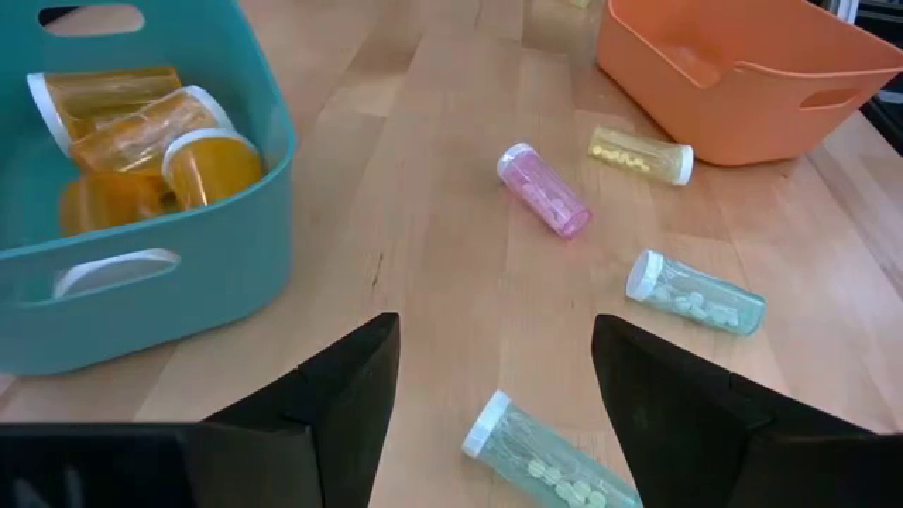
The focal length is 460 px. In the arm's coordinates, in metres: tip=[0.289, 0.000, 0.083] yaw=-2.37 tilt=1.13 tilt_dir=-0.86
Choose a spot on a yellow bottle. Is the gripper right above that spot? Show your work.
Yellow bottle: at (212, 161)
Going straight down, the gripper lands at: (447, 483)
Offset right in the picture ~ -0.126 m
Offset up in the picture ~ 0.129 m
Picture right, in the arm's axes = (cos(yaw), sin(yaw)) = (cos(-2.37), sin(-2.37)) = (-0.717, -0.697)
Picture up, in the arm's axes = (-sin(yaw), cos(yaw)) = (0.697, -0.717)
Move = offset right * picture right + offset up * picture up = -0.126 * (-0.717, -0.697) + 0.129 * (0.697, -0.717) = (0.180, -0.005) m
Target = tip + move = (0.289, 0.000) + (0.180, -0.005) = (0.469, -0.005) m
Distance to move = sqrt(0.180**2 + (-0.005)**2) = 0.180 m
Lined up (within 0.02 m)? 0.180 >= 0.02, so no
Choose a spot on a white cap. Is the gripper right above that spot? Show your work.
White cap: at (487, 421)
Going straight down, the gripper lands at: (447, 483)
Offset right in the picture ~ 0.013 m
Offset up in the picture ~ 0.016 m
Picture right, in the arm's axes = (cos(yaw), sin(yaw)) = (cos(-2.37), sin(-2.37)) = (-0.717, -0.697)
Picture up, in the arm's axes = (-sin(yaw), cos(yaw)) = (0.697, -0.717)
Move = offset right * picture right + offset up * picture up = 0.013 * (-0.717, -0.697) + 0.016 * (0.697, -0.717) = (0.002, -0.021) m
Target = tip + move = (0.289, 0.000) + (0.002, -0.021) = (0.291, -0.021) m
Distance to move = sqrt(0.002**2 + (-0.021)**2) = 0.021 m
Lined up (within 0.02 m)? 0.021 >= 0.02, so no
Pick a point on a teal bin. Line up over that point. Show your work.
Teal bin: at (71, 332)
Going straight down, the gripper lands at: (447, 483)
Offset right in the picture ~ -0.141 m
Offset up in the picture ~ 0.031 m
Picture right, in the arm's axes = (cos(yaw), sin(yaw)) = (cos(-2.37), sin(-2.37)) = (-0.717, -0.697)
Picture up, in the arm's axes = (-sin(yaw), cos(yaw)) = (0.697, -0.717)
Move = offset right * picture right + offset up * picture up = -0.141 * (-0.717, -0.697) + 0.031 * (0.697, -0.717) = (0.123, 0.076) m
Target = tip + move = (0.289, 0.000) + (0.123, 0.076) = (0.412, 0.076) m
Distance to move = sqrt(0.123**2 + 0.076**2) = 0.145 m
Lined up before the move (within 0.02 m)? 0.145 >= 0.02, so no
